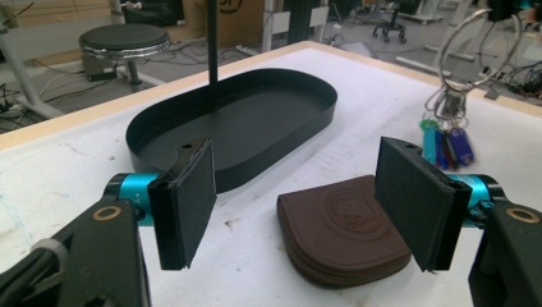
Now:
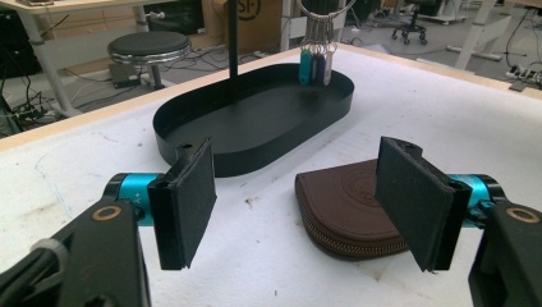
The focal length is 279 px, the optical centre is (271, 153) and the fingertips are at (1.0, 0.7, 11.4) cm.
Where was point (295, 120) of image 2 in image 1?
[280, 131]
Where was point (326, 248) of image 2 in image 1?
[309, 277]
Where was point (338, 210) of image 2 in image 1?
[321, 237]
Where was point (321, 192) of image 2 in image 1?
[303, 215]
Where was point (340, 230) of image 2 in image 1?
[322, 261]
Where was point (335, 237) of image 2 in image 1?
[318, 267]
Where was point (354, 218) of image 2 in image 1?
[337, 246]
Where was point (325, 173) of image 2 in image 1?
[308, 193]
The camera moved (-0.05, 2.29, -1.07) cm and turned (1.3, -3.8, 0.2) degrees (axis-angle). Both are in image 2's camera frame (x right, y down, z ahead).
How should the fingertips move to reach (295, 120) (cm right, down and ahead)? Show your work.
In image 1: (280, 131)
Lens distortion: small
Corrected for the turn = (280, 131) rotated by (-1.3, 3.8, -0.2) degrees = (298, 137)
Shift in y = 137 − 120 = 17 px
Pixels from centre = 137 − 153 = -16 px
Depth = (focal length × move down − pixels from centre × move ahead) / shift = (279 × 2.29 − (-16) × (-1.07)) / 17 = (638.91 − 17.12) / 17 = 621.79 / 17 = 36.6 cm
Right of the camera = (x − centre x) × depth / focal length = (295 − 271) × 36.6 / 279 = 3.1 cm
Down from the camera = (y − centre y) × depth / focal length = (120 − 153) × 36.6 / 279 = -4.3 cm
Offset = (right, down, depth) − fingertips = (3.1, -4.3, 36.6) − (1.0, 0.7, 11.4) = (2.1, -5.0, 25.2) cm
Between the fingers? no
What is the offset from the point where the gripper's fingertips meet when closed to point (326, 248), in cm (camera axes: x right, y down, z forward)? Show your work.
In image 1: (309, 277)
Lens distortion: small
Corrected for the turn = (309, 277) rotated by (-1.3, 3.8, -0.2) degrees = (329, 286)
Shift in y = 286 − 248 = 38 px
Pixels from centre = 286 − 153 = 133 px
Depth = (focal length × move down − pixels from centre × move ahead) / shift = (279 × 2.29 − 133 × (-1.07)) / 38 = (638.91 − (-142.31)) / 38 = 781.22 / 38 = 20.6 cm
Right of the camera = (x − centre x) × depth / focal length = (326 − 271) × 20.6 / 279 = 4.1 cm
Down from the camera = (y − centre y) × depth / focal length = (248 − 153) × 20.6 / 279 = 7.0 cm
Offset = (right, down, depth) − fingertips = (4.1, 7.0, 20.6) − (1.0, 0.7, 11.4) = (3.1, 6.3, 9.2) cm
Between the fingers? no
